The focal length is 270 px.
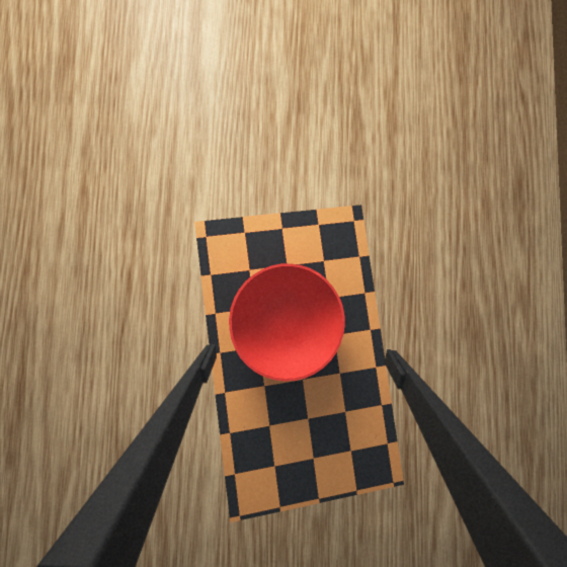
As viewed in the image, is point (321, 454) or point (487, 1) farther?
point (487, 1)

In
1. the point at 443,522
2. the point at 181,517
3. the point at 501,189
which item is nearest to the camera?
the point at 181,517

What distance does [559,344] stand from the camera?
1.316 ft

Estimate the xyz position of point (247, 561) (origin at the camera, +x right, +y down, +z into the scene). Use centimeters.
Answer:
(-4.6, 35.4, 34.0)

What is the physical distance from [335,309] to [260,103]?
0.308 m

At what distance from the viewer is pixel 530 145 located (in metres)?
0.418

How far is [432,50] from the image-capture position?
1.354 ft

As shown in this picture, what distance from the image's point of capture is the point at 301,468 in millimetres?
353

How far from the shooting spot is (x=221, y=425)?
347 millimetres

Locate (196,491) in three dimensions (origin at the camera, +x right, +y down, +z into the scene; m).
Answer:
(-0.110, 0.265, 0.339)

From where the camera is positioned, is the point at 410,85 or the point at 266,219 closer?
the point at 266,219

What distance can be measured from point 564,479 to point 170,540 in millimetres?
553

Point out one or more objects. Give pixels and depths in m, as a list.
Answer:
- bowl (287, 322): 0.360 m

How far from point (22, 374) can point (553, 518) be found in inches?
29.33

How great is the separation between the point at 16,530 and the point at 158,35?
25.87 inches

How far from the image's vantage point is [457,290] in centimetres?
39.1

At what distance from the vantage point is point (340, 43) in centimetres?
39.9

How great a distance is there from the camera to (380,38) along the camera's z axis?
405 mm
